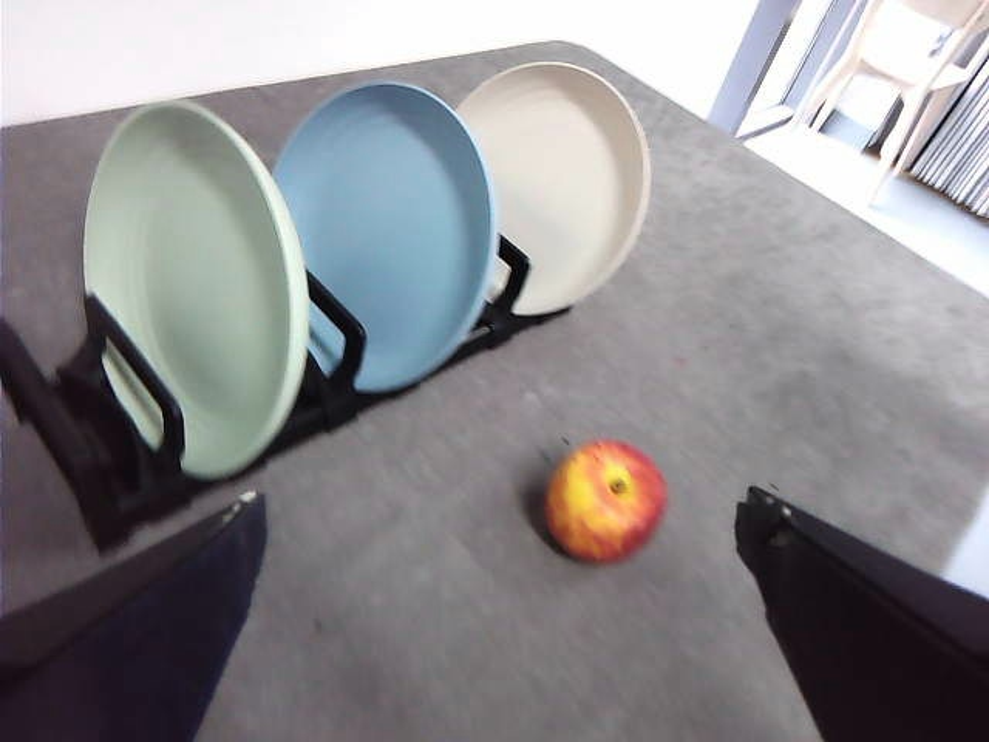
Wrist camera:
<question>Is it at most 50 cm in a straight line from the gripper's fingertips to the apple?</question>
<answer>Yes.</answer>
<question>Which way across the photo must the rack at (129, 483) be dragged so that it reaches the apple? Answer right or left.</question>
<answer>Right.</answer>
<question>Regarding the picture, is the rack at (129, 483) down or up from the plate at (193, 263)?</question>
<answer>Down.</answer>
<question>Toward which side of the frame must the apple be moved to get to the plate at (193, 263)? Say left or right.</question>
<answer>Left.</answer>
